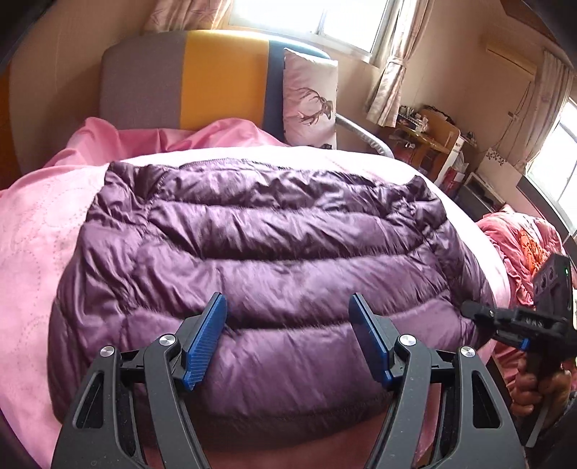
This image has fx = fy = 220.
How far from the camera would you say point x=239, y=54 is (cm)?
66.9 centimeters.
I want to know how far point x=239, y=54 is from point x=446, y=204. Give it in cm.
95.4 centimeters.
Need depth of point x=360, y=107 from the camera. Give it in cm.
138.5 centimeters.
Nearer to camera: point x=446, y=204, or point x=355, y=118?
Point x=446, y=204.
Which is at less depth: point x=383, y=92 or point x=307, y=95?
Point x=307, y=95.
Depth to point x=212, y=141, please. Give it in cm.
73.2 centimeters.
